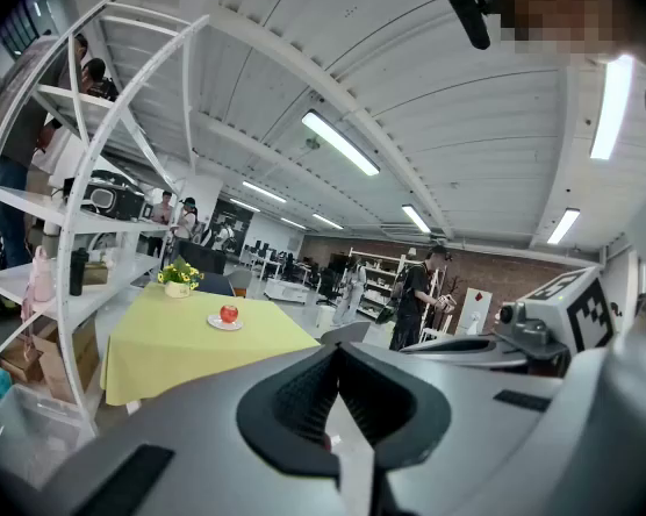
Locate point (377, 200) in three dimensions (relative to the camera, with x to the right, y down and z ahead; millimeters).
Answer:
(1239, -1335, 3833)

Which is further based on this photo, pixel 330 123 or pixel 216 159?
pixel 216 159

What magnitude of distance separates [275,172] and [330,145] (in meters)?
1.949

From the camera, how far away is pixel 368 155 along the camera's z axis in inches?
96.26

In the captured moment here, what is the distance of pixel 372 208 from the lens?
434.8 cm

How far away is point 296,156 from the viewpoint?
10.191ft

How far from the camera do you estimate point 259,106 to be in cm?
199.7

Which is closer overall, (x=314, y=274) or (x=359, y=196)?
(x=359, y=196)

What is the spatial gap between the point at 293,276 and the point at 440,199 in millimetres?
4432

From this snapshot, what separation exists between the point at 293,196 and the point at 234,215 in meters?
2.121

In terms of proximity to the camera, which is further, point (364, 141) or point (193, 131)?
point (193, 131)

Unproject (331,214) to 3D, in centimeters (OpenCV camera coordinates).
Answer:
(26.6, -135.8, 535.7)

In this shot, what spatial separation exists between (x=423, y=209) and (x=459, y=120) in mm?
2349

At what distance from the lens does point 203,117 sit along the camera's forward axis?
7.284 ft

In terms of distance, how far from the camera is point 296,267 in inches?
214.29

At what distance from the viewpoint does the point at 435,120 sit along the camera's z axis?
55.17 inches

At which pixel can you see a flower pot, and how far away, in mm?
(177, 279), 750 mm

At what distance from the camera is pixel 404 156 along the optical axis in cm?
215.5

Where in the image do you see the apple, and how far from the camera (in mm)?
(230, 313), 707 mm
